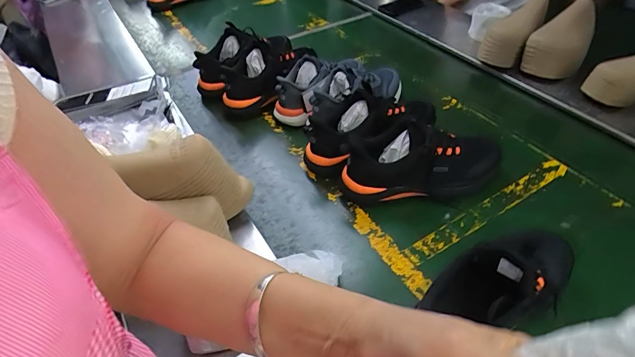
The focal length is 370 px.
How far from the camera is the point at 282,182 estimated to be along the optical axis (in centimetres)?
76.9

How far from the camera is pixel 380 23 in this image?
1.348 meters

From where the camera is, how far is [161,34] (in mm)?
1510

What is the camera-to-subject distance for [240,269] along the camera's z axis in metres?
0.263

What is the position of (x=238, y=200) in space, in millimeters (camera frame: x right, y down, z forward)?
(-133, 36, 627)

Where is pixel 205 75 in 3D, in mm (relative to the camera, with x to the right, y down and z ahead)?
(-287, -265, 959)

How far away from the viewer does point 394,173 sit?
0.658 meters

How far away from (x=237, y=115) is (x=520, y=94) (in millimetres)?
714

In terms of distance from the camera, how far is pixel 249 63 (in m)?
0.960

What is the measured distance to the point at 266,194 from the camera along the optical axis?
2.454ft

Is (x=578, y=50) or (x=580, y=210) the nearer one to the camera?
(x=580, y=210)

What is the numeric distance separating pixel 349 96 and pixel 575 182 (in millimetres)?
471

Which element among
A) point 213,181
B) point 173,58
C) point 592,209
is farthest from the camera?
point 173,58

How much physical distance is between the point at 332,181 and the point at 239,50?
20.20 inches

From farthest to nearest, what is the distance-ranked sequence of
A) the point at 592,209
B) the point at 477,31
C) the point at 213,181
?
the point at 477,31
the point at 592,209
the point at 213,181

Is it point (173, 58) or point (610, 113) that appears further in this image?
point (173, 58)

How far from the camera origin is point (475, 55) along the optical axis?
100.5 cm

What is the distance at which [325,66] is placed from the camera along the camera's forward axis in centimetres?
89.3

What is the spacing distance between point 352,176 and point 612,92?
24.77 inches

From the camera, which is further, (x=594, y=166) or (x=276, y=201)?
(x=594, y=166)

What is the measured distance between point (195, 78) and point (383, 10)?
67.2 cm

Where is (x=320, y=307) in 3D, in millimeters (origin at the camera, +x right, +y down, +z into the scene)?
(2, 76, 221)

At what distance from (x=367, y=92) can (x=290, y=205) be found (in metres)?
0.270
